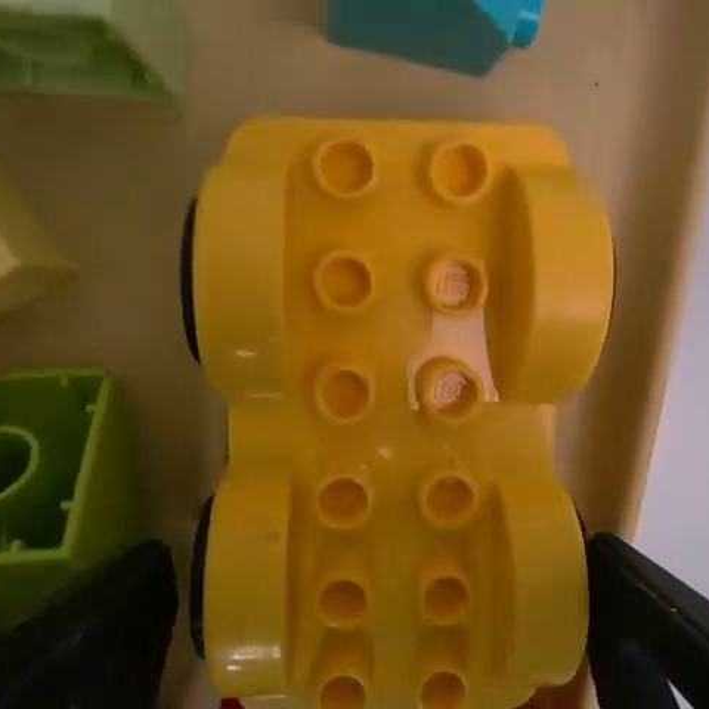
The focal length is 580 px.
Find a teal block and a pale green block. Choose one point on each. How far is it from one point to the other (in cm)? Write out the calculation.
Teal block: at (406, 30), depth ~ 9.5 cm
Pale green block: at (53, 45), depth ~ 8.1 cm
Offset in the image plane ~ 5.2 cm
Depth offset = 9.5 - 8.1 = 1.4 cm
Straight-line distance = sqrt(offset in the image plane**2 + depth offset**2) = sqrt(5.2**2 + 1.4**2) = 5.4 cm
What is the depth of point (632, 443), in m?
0.110
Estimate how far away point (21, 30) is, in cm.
7.7
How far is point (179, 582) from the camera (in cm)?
10.4
